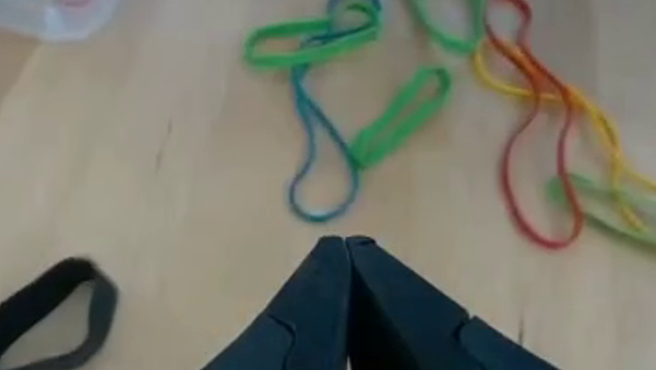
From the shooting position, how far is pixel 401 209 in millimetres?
268

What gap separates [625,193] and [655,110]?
6.1 centimetres

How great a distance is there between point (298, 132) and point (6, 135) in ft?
0.420

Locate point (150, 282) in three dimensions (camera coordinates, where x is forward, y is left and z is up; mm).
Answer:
(229, 69, -38)

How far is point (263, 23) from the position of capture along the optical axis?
11.91 inches

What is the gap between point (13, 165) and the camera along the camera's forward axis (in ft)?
0.783

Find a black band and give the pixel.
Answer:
[47, 322]

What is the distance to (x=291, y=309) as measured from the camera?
76 millimetres

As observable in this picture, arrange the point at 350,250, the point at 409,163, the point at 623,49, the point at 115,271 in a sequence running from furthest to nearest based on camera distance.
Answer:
1. the point at 623,49
2. the point at 409,163
3. the point at 115,271
4. the point at 350,250

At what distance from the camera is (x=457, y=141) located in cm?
29.2

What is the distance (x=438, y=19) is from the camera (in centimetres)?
32.9

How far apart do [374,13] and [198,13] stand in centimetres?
9.3

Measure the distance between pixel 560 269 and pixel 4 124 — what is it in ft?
0.821

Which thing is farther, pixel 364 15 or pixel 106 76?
pixel 364 15

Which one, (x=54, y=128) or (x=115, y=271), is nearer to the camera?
(x=115, y=271)

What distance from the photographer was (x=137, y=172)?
25.0 cm

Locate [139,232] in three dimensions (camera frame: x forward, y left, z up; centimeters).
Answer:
(23.8, 7.7, -1.9)

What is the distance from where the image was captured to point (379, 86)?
299 mm
